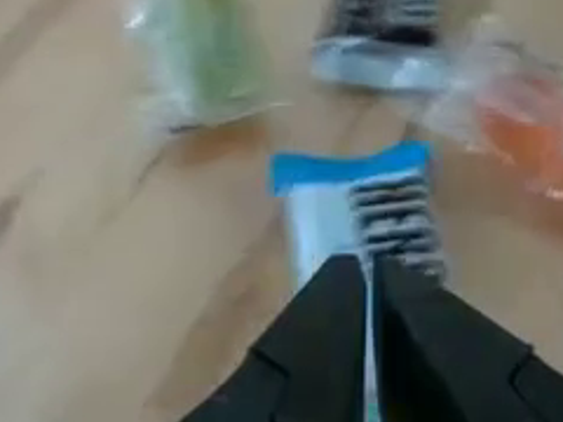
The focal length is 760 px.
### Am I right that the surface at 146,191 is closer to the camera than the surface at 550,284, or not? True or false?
False

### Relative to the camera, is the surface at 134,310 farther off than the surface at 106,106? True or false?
False

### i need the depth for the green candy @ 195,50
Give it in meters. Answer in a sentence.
Measured from the camera, the green candy @ 195,50 is 0.191 m away.

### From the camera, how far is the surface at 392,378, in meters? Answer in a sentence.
In this image, the depth of the surface at 392,378 is roughly 0.090 m.

